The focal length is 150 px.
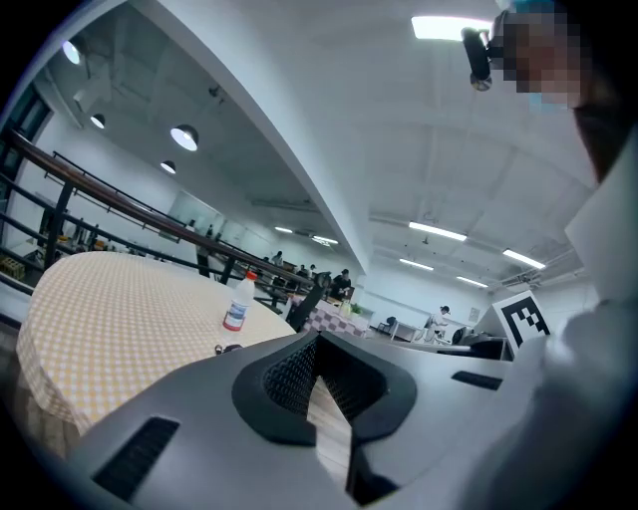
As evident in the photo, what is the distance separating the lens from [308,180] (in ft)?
5.944

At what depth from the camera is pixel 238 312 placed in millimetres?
409

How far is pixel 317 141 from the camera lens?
1683mm

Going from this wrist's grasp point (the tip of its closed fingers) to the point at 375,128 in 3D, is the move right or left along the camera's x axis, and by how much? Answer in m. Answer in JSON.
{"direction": "right", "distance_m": 0.986}

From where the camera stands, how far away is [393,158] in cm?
247.7

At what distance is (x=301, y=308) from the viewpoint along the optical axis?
52.69 inches

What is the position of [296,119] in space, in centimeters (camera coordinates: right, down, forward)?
(-23.4, -148.9, 129.1)

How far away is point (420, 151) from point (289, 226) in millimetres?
6092

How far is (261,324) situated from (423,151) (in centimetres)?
336.5

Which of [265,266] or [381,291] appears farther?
[381,291]

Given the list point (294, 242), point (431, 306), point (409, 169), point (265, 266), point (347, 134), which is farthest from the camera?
point (294, 242)

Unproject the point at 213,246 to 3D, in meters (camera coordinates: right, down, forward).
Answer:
(-0.834, -0.075, 1.064)

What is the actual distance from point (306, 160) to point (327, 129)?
729mm

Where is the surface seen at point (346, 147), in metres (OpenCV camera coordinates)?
(0.499, -1.917, 2.307)

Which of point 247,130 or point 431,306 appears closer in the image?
point 247,130

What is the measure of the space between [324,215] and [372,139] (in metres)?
1.719

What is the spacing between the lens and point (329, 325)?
1536 millimetres

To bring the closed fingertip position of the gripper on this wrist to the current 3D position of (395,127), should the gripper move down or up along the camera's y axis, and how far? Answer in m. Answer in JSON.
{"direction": "up", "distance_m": 2.193}

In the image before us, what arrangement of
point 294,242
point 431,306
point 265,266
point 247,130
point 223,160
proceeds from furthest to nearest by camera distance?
point 294,242 → point 431,306 → point 223,160 → point 247,130 → point 265,266

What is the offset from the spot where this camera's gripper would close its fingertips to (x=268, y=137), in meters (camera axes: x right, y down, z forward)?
(-0.511, -1.256, 1.149)

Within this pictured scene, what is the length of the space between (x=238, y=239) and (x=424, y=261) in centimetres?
809.9

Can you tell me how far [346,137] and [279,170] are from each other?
2.535 meters

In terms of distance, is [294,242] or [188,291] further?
[294,242]

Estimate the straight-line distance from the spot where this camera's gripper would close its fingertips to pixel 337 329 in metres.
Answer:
1.570

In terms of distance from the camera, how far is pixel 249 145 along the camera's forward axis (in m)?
3.343

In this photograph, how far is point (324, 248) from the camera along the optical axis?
6713 millimetres

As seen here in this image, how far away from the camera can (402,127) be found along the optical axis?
1824mm
